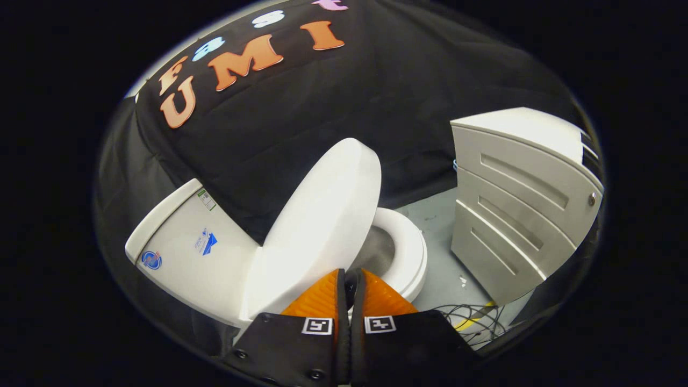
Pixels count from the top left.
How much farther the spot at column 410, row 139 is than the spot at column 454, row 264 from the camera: 389 mm.
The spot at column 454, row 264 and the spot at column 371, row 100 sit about 971 mm from each other.
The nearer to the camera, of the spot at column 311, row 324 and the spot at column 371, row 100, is the spot at column 311, row 324.
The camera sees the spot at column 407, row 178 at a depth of 1088 mm.
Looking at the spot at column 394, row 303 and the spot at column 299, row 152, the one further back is the spot at column 299, row 152.
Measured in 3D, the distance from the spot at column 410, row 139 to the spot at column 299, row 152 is 648 mm.
